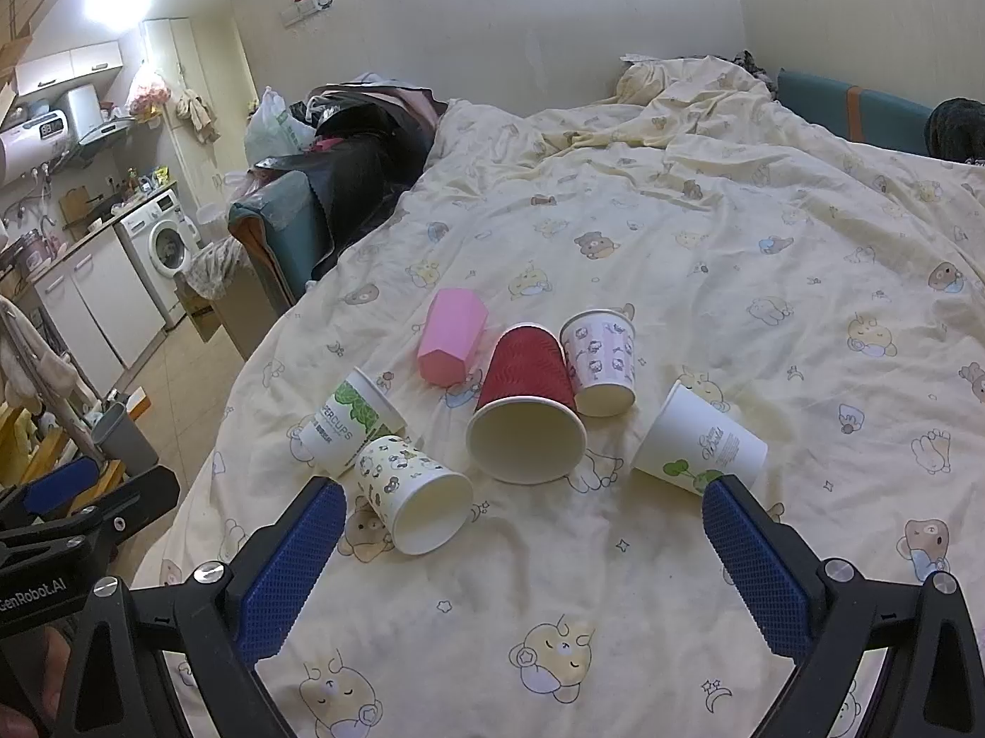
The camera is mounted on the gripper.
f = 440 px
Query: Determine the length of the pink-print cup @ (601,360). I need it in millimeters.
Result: 93 mm
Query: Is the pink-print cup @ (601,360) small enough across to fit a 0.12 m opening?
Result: yep
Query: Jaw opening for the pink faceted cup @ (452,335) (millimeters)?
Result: 59 mm
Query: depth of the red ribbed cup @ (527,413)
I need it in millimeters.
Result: 299 mm
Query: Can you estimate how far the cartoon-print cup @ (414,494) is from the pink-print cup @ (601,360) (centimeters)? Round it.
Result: 18 cm
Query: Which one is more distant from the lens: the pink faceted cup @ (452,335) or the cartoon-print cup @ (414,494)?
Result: the pink faceted cup
